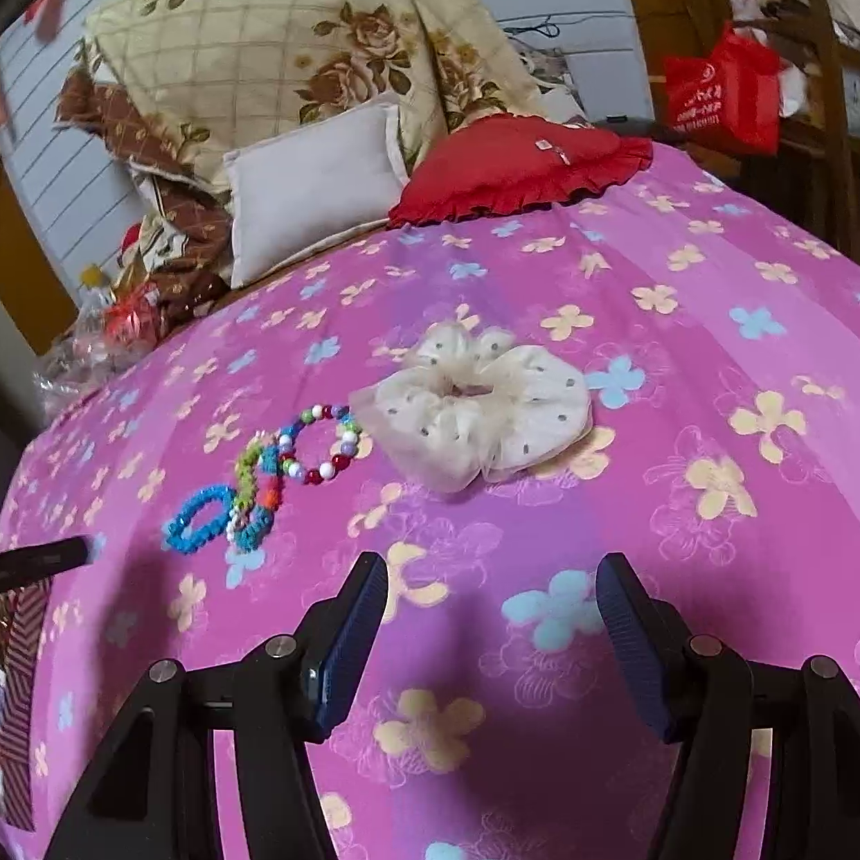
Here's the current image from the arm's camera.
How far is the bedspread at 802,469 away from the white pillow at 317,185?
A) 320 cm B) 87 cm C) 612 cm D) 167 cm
B)
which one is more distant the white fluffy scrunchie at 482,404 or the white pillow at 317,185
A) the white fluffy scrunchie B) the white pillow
B)
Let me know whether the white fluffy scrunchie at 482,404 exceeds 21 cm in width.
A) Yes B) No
B)
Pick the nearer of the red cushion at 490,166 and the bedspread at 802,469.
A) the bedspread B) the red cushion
A)
